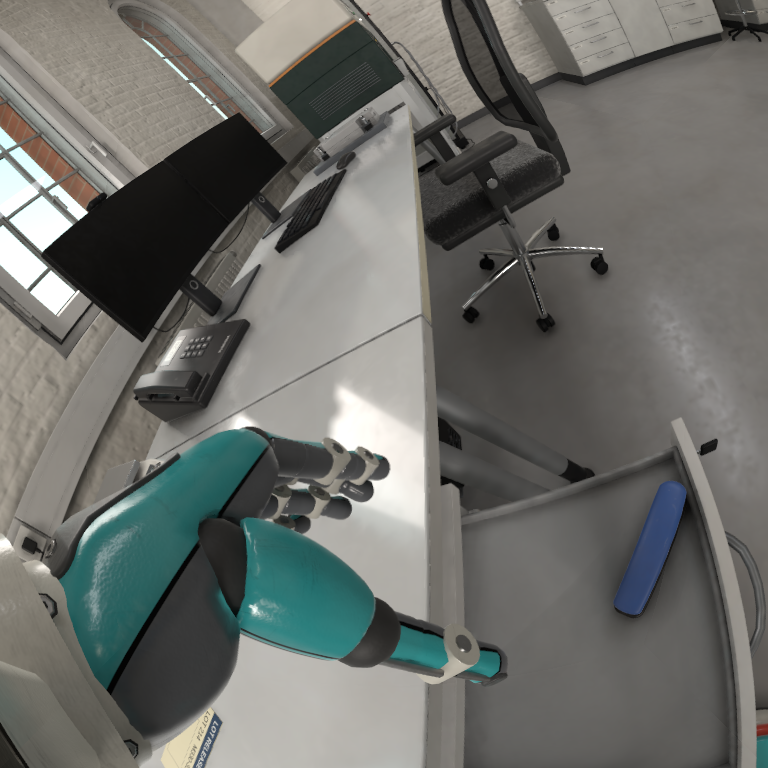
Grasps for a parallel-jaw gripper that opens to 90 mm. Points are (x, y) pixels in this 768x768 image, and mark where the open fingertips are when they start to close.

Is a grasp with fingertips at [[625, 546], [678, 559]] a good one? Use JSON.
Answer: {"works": true}

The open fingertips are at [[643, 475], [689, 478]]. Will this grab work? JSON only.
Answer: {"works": false, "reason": "slips"}

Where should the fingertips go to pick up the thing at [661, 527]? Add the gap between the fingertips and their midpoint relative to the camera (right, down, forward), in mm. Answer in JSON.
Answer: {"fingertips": [[629, 542], [676, 558]], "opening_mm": 57, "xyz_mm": [278, 172, 303]}

